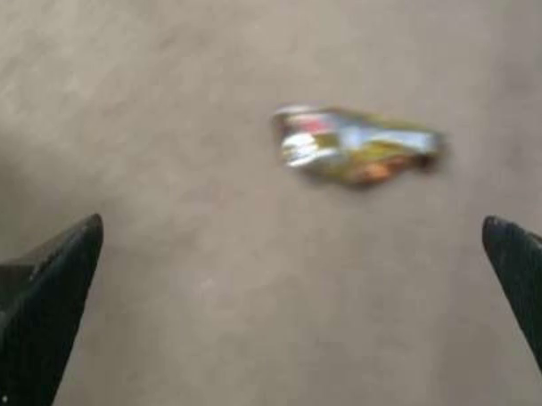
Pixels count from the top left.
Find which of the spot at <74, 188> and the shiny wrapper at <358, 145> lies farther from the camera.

The shiny wrapper at <358, 145>.

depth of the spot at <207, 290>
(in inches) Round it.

17 in.

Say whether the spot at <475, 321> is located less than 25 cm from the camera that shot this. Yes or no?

No.

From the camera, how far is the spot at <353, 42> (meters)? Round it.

0.58 m.

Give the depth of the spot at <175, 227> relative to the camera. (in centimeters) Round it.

45 cm.

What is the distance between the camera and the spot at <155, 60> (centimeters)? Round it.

52 cm.

